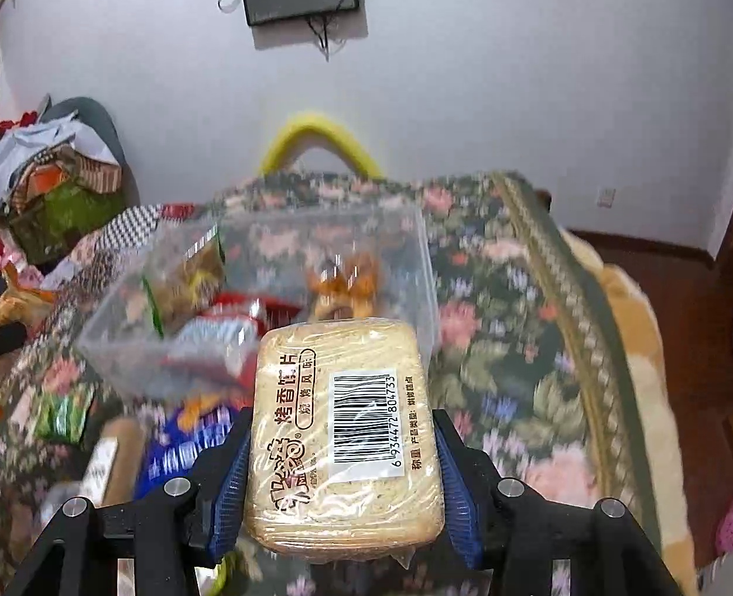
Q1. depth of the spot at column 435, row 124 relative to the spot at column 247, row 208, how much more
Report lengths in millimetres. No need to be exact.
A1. 749mm

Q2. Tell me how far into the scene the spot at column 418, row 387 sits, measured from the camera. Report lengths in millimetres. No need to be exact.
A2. 106mm

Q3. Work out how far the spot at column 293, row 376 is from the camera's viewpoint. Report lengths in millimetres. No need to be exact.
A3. 109mm

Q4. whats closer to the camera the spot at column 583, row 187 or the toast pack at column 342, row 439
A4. the toast pack at column 342, row 439

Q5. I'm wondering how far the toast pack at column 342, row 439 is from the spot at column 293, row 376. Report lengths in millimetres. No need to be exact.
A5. 26mm

